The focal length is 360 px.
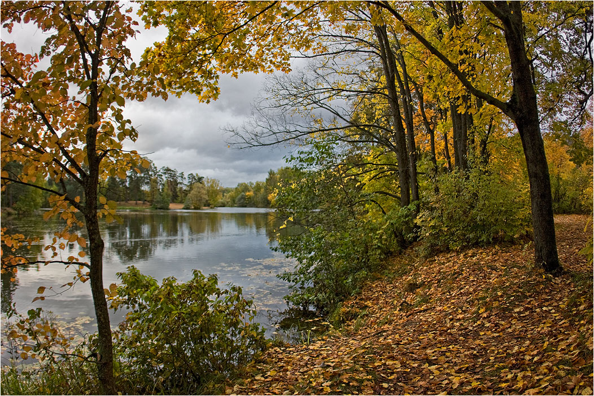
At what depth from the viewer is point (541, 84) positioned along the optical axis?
804 centimetres

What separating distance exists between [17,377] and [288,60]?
5.33 m

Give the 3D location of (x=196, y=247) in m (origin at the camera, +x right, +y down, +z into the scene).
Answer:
(-4.68, 2.32, 16.78)

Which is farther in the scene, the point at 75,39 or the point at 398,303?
the point at 398,303

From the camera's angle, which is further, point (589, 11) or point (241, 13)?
point (589, 11)

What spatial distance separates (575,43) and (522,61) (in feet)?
16.1

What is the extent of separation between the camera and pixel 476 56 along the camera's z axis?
911cm

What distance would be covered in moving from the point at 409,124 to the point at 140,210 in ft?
146

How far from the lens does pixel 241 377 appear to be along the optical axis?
409 cm

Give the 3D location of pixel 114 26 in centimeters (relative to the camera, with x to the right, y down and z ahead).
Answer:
(-127, -120, 252)

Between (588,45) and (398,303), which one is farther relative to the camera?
(588,45)

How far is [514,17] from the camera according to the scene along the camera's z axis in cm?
507

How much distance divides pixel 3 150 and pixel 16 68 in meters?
0.61

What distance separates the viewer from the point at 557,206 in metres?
17.1

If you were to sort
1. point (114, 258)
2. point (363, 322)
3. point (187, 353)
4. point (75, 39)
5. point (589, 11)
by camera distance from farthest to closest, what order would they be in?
point (114, 258)
point (589, 11)
point (363, 322)
point (187, 353)
point (75, 39)

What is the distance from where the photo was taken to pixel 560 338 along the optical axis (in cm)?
343

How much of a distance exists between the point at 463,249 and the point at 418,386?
5.24m

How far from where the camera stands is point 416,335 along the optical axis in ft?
14.9

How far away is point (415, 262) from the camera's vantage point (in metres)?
8.33

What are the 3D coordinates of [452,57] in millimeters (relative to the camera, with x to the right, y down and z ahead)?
(2854, -2574, 6633)

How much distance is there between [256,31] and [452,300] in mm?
4893

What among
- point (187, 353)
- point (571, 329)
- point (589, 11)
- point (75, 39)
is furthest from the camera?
point (589, 11)

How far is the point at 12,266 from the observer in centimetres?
274
